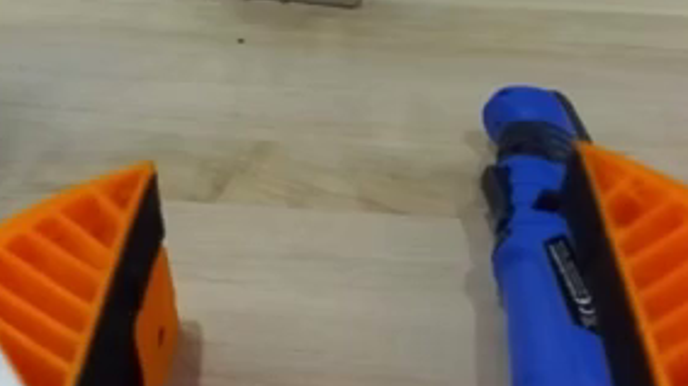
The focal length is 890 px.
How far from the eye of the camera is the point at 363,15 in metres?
0.524

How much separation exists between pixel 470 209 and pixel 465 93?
8.7cm

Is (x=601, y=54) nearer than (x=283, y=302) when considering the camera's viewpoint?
No

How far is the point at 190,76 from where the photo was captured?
1.572 feet

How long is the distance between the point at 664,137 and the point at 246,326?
0.231 m

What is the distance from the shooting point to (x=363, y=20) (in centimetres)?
52.0

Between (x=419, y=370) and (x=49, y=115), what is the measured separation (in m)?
0.238

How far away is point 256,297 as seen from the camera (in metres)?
0.369

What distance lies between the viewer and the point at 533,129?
0.392 m

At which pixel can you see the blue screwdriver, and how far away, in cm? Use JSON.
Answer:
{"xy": [553, 290], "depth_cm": 31.7}

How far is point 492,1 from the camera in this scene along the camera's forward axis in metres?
0.536

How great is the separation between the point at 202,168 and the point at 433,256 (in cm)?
12.0

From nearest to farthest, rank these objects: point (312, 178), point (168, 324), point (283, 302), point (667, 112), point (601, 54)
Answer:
1. point (168, 324)
2. point (283, 302)
3. point (312, 178)
4. point (667, 112)
5. point (601, 54)

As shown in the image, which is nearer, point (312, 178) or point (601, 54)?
point (312, 178)

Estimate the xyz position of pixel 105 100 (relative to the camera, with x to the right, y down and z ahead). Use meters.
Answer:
(-0.125, -0.049, 0.465)

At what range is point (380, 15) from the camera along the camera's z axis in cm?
52.4

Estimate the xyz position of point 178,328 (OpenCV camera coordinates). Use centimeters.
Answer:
(-6.5, 5.3, 35.7)

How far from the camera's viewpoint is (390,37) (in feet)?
1.663
